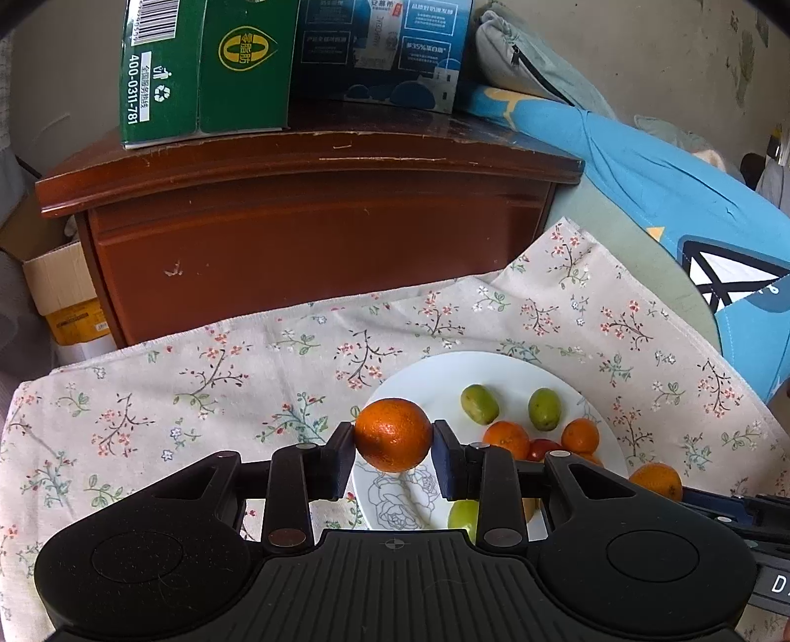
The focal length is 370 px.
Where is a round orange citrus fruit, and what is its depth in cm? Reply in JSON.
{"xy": [393, 434], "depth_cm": 13.5}
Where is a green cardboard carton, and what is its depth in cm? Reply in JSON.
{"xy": [198, 70], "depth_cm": 15.3}
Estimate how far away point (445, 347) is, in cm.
31.4
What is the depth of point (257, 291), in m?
0.295
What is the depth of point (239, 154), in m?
0.199
